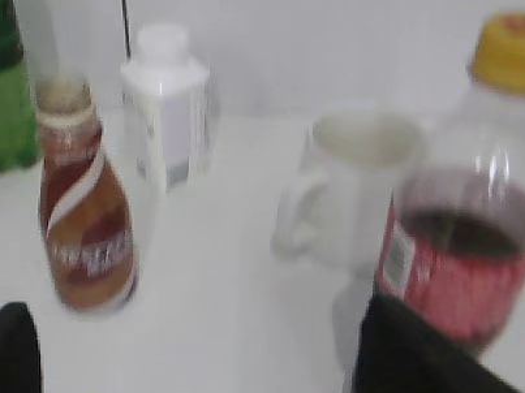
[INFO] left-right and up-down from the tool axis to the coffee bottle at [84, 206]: left 58mm / down 59mm
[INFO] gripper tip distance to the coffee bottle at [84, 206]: 220mm
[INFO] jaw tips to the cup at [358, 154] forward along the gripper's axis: 287mm
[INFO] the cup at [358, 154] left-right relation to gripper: right
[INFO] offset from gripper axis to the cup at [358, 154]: right 105mm / down 61mm
